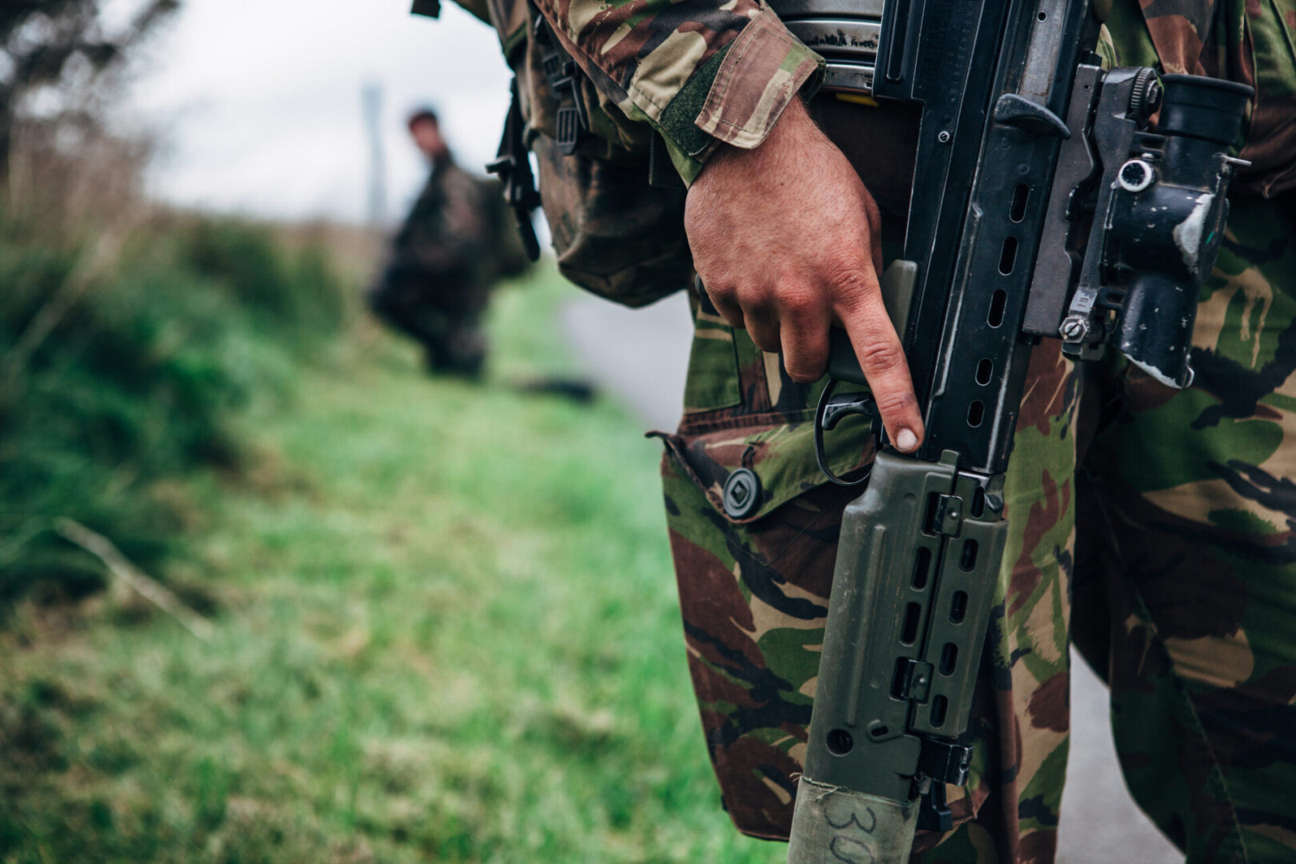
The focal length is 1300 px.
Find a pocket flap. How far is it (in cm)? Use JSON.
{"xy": [762, 462], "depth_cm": 79.5}
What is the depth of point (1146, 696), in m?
0.893
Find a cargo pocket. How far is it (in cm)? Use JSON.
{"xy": [754, 595], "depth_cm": 81.1}
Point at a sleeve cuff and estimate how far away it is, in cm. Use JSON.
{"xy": [738, 94], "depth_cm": 71.7}
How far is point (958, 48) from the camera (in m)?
0.736
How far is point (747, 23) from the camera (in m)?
0.730
